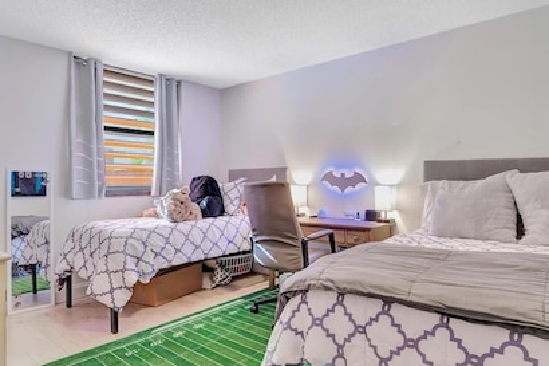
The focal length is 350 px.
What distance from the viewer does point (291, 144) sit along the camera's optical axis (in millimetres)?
4183

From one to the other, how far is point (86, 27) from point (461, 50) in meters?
3.13

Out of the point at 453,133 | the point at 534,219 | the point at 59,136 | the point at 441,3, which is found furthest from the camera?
the point at 59,136

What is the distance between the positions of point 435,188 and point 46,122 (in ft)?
11.6

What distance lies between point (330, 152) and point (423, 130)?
105cm

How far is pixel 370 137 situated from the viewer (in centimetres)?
348

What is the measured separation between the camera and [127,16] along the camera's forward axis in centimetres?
281

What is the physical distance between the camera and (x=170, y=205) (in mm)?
3395

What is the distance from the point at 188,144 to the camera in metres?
4.66

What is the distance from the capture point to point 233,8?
264 cm

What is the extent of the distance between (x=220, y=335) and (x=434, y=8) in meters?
2.88

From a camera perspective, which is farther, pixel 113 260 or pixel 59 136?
pixel 59 136

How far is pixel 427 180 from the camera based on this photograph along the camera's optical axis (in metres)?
2.99

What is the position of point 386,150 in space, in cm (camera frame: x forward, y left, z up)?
(335, -112, 32)

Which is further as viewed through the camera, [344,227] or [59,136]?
[59,136]

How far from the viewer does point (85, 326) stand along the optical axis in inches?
112

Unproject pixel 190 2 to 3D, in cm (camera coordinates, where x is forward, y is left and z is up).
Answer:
(256, 58, 129)

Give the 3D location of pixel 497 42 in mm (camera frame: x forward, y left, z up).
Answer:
(2675, -1818, 1139)

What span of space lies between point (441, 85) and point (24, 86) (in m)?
3.74

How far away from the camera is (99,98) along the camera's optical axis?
377 cm

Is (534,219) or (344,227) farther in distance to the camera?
(344,227)

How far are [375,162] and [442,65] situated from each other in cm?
107

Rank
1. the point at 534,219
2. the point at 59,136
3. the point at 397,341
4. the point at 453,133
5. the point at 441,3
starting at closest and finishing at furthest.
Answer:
1. the point at 397,341
2. the point at 534,219
3. the point at 441,3
4. the point at 453,133
5. the point at 59,136
